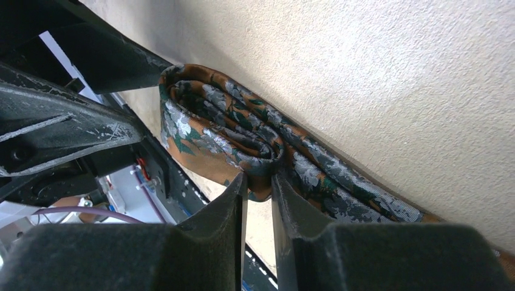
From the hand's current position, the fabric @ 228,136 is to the left.
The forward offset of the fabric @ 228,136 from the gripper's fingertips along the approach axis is 1.7 centimeters.
